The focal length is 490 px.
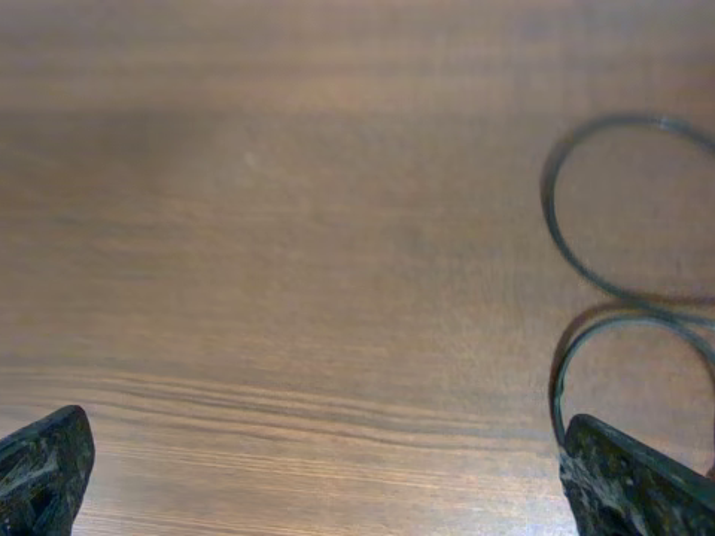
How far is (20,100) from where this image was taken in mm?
433

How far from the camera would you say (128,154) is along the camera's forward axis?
1.369ft

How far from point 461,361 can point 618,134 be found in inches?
9.01

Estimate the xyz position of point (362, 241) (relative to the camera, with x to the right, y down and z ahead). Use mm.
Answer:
(4, -21, 394)

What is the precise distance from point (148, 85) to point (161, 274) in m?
0.180

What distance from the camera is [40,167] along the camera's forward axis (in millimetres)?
418

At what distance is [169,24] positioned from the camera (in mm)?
444

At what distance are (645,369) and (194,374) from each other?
341 mm

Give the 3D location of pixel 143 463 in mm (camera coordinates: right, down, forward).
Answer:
(-164, 151, 362)

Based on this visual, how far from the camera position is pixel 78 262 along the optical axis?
0.398m

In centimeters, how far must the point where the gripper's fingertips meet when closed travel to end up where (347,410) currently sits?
28.1

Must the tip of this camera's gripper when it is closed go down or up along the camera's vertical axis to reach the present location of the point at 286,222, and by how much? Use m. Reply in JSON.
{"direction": "up", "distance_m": 0.072}

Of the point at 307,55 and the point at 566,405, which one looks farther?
the point at 307,55

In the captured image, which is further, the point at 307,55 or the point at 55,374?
the point at 307,55

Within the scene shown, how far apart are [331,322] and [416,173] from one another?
0.465ft

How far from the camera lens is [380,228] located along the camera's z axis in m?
0.396

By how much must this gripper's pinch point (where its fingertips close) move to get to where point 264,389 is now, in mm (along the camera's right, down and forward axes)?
(-67, 60, 277)

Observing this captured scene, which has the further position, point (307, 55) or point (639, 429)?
point (307, 55)

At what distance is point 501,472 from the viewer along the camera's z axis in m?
0.354

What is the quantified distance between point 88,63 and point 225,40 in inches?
5.21

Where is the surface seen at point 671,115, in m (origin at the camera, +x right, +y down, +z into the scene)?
(0.258, -0.126, 0.409)

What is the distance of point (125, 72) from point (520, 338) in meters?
0.417

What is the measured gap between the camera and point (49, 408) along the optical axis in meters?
0.372

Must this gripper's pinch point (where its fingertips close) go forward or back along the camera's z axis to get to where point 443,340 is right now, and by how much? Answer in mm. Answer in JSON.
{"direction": "forward", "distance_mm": 281}

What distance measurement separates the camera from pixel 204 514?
35.3cm
